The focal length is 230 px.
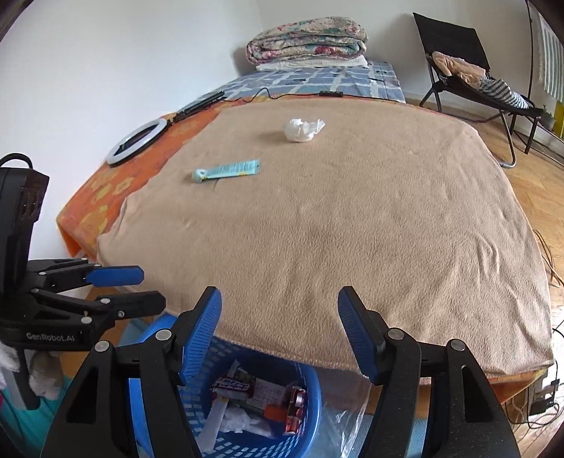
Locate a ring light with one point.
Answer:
(136, 142)

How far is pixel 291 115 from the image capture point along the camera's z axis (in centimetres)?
45.2

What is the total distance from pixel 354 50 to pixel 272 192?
4.060 ft

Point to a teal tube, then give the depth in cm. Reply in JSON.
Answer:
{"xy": [228, 170], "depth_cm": 32.8}

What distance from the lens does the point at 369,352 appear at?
6.7 centimetres

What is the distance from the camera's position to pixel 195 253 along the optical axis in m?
0.25

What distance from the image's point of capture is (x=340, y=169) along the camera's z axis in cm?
29.8

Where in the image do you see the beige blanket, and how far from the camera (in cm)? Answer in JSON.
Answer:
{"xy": [339, 226], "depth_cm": 23.3}

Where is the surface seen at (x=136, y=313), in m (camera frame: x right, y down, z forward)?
(-0.100, 0.058, 0.124)

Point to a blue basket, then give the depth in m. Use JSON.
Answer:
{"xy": [310, 384], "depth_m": 0.183}

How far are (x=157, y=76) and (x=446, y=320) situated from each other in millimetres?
1210

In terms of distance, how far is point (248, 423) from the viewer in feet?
0.93

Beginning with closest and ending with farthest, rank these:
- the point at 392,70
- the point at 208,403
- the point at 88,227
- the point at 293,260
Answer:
1. the point at 293,260
2. the point at 208,403
3. the point at 88,227
4. the point at 392,70

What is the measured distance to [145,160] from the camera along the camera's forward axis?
1.629 feet

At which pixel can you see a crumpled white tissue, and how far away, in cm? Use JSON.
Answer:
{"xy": [303, 129], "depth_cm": 33.3}

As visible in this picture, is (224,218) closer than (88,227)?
Yes

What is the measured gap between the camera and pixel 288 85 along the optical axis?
796 millimetres

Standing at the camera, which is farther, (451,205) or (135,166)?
(135,166)

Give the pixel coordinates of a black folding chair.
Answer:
[451,39]

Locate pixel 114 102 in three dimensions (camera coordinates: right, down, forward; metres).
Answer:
(-0.656, -0.501, 0.601)

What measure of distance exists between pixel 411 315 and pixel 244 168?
0.951 ft

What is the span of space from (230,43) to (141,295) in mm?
1593

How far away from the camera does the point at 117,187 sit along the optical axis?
0.44 m
